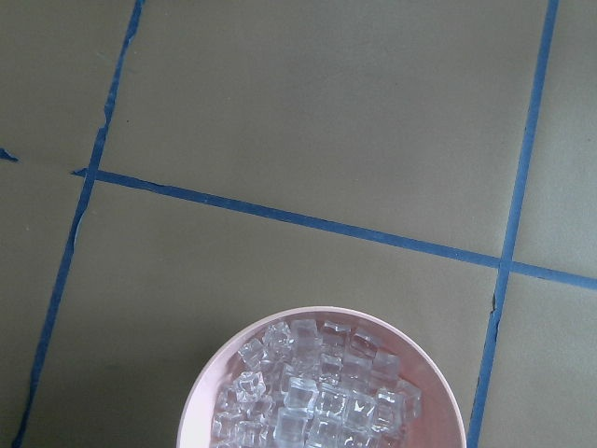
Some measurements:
What's the grasp width for the ice near [249, 386]?
0.9 in
depth from camera for the ice near [249, 386]
13.8 in
